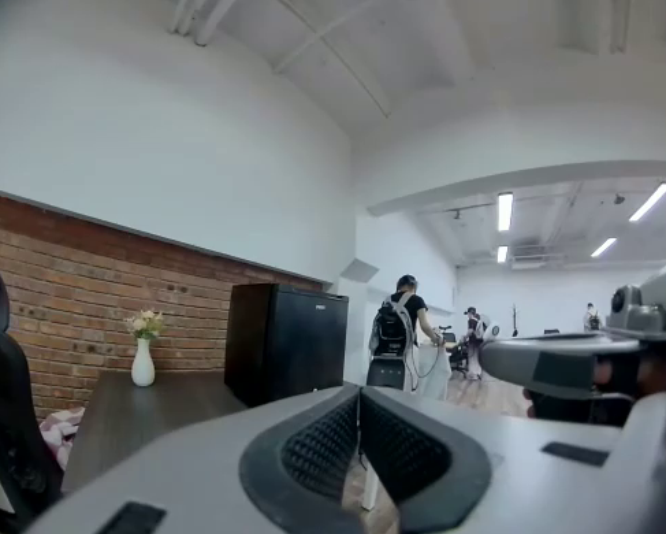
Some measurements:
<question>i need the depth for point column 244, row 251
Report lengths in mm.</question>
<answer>about 1239mm</answer>
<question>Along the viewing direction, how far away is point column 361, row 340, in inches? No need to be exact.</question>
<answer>about 74in</answer>
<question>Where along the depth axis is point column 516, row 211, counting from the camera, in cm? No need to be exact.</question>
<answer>about 286cm</answer>
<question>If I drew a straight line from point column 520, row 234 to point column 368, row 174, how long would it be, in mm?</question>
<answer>about 4099mm</answer>
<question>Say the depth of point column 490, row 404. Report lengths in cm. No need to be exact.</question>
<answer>about 207cm</answer>
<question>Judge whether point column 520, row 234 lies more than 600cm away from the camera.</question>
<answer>no</answer>
